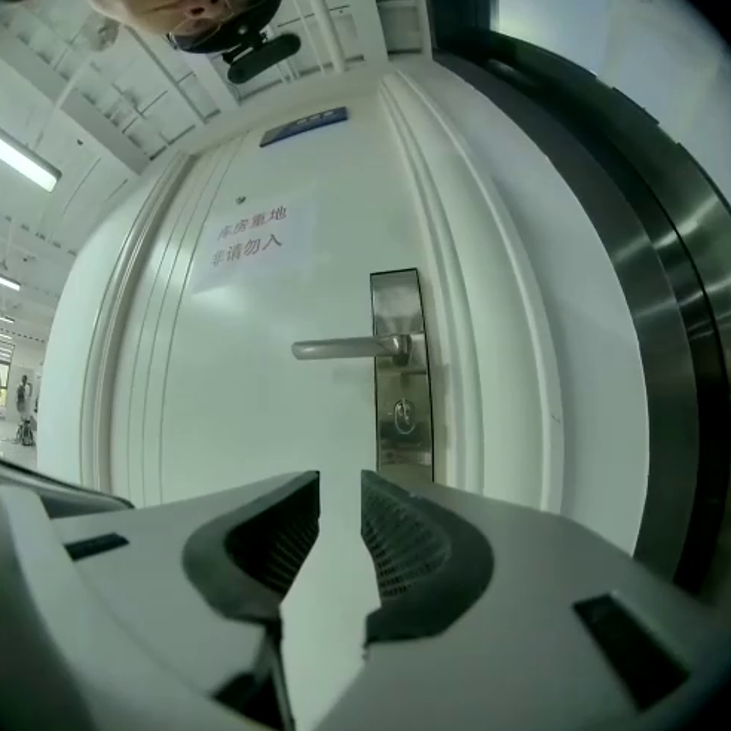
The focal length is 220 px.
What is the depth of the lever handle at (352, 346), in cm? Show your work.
Actual span ≈ 13.1 cm
Edge pixels: (295, 343), (409, 349)
Apparent span = √((409 − 295)² + (349 − 343)²) = 114 px
Depth = focal length × actual span / apparent span = 220 × 13.1 / 114 = 25.3 cm
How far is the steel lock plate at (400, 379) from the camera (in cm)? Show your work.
Actual span ≈ 6.6 cm
Edge pixels: (374, 376), (428, 374)
Apparent span = √((428 − 374)² + (376 − 374)²) = 54 px
Depth = focal length × actual span / apparent span = 220 × 6.6 / 54 = 26.9 cm
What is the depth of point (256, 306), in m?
0.375
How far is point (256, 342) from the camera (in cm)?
35.7
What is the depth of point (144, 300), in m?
0.515
